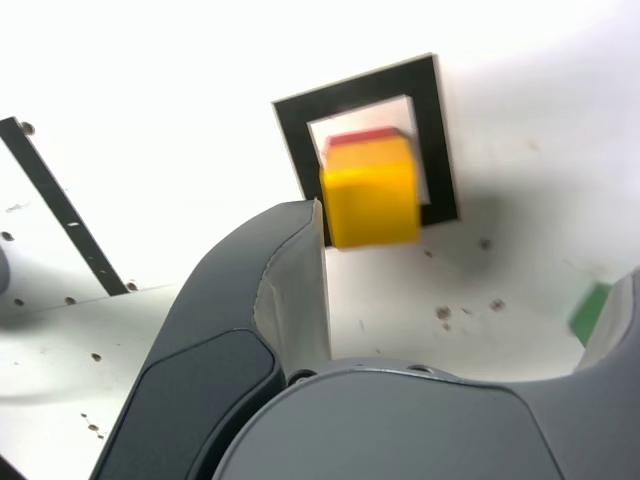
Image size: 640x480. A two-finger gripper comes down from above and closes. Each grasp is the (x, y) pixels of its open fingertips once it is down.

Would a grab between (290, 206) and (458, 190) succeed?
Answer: Yes

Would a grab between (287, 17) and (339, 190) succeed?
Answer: No

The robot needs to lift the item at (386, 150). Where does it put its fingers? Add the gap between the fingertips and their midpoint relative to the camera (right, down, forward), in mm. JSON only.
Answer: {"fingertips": [[310, 194], [434, 176]], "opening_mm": 64, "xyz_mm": [28, -28, 201]}

